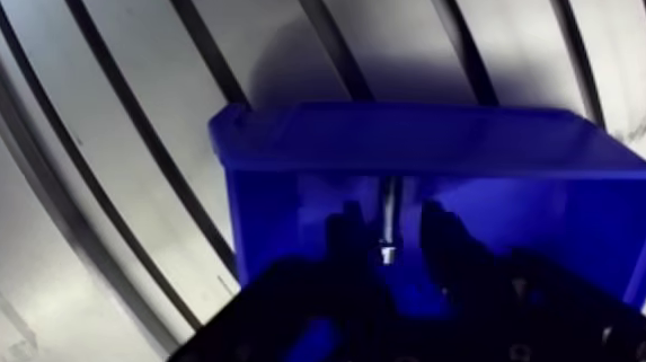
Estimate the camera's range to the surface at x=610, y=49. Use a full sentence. The surface at x=610, y=49 lies at roughly 16 centimetres from the camera.
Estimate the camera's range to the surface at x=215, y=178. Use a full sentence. The surface at x=215, y=178 lies at roughly 21 centimetres from the camera.
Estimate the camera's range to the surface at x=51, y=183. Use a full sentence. The surface at x=51, y=183 lies at roughly 21 centimetres from the camera.
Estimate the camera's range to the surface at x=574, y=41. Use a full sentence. The surface at x=574, y=41 lies at roughly 17 centimetres from the camera.
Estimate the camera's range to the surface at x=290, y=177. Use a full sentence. The surface at x=290, y=177 lies at roughly 19 centimetres from the camera.
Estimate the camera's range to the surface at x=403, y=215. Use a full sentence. The surface at x=403, y=215 lies at roughly 20 centimetres from the camera.
